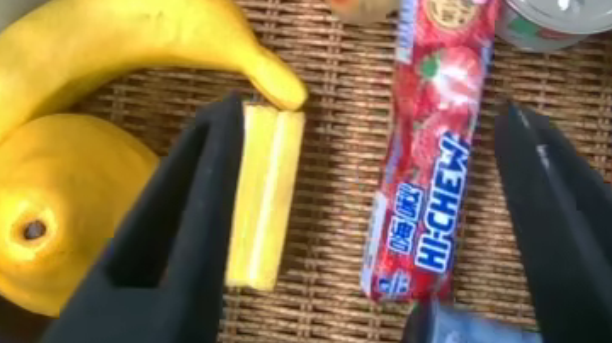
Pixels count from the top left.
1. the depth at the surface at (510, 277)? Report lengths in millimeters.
220
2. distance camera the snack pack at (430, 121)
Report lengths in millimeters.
176
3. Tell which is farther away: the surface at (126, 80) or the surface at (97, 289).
surface at (126, 80)
